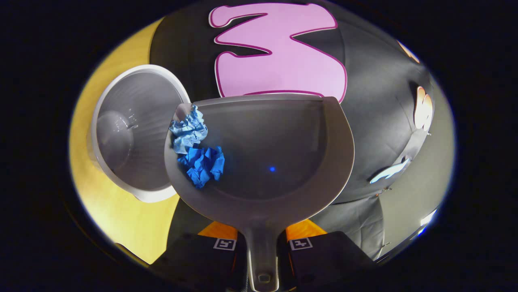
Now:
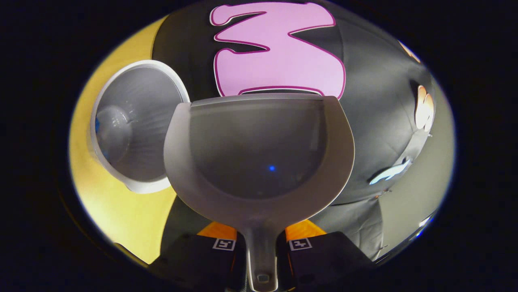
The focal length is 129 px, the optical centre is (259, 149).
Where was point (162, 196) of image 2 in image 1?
[165, 203]
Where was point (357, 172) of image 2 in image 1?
[357, 171]
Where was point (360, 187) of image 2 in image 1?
[360, 186]
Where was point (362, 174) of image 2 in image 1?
[362, 174]
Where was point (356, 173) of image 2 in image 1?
[356, 173]
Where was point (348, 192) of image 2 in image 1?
[348, 191]
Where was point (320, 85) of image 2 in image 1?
[322, 89]
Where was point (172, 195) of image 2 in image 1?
[175, 201]
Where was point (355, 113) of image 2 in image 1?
[356, 115]
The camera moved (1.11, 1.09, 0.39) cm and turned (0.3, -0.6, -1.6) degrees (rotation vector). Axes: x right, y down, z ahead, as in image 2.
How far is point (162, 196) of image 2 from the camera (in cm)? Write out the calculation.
In image 1: (165, 203)
Lens distortion: too large to triangulate
Depth ~ 35.9 cm
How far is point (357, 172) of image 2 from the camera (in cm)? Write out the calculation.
In image 1: (357, 171)
Lens distortion: too large to triangulate
Depth ~ 31.4 cm
